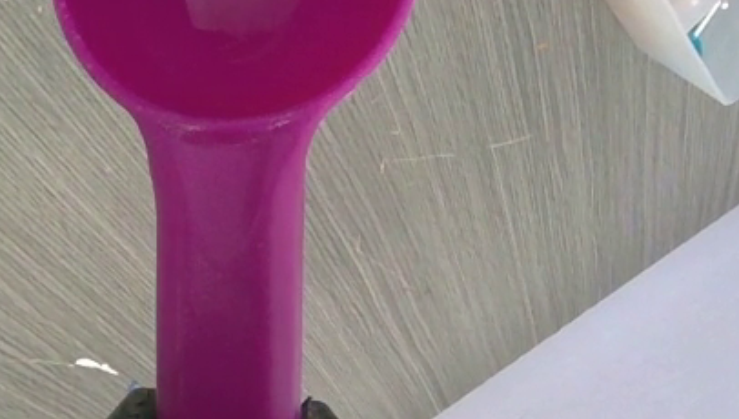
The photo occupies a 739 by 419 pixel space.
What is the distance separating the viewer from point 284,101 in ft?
0.384

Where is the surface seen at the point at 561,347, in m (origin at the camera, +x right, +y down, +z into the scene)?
(0.146, 0.108, 0.629)

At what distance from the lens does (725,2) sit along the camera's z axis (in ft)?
1.394

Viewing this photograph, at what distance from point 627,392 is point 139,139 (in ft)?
1.464

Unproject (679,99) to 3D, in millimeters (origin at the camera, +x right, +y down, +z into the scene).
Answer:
(177, -62, 502)

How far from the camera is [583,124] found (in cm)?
46.1

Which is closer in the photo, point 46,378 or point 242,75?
point 242,75

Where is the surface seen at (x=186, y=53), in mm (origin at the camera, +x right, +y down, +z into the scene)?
(-28, -23, 120)

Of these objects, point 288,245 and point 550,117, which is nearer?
point 288,245

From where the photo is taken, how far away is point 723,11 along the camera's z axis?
16.97 inches

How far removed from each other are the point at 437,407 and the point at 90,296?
340 mm

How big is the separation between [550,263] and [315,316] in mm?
185

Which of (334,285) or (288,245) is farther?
(334,285)

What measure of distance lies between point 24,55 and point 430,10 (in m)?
0.167

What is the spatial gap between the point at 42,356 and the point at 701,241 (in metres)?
0.509

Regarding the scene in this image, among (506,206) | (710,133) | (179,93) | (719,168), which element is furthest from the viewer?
(719,168)

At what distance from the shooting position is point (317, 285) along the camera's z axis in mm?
417

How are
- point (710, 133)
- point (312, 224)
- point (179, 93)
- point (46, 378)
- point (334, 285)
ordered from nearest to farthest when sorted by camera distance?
point (179, 93) → point (46, 378) → point (312, 224) → point (334, 285) → point (710, 133)

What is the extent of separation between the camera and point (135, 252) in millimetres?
331

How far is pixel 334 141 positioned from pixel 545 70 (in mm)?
120

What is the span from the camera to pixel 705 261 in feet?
2.129

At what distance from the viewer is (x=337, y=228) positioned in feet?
1.303

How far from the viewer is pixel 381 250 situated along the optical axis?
43.0 cm
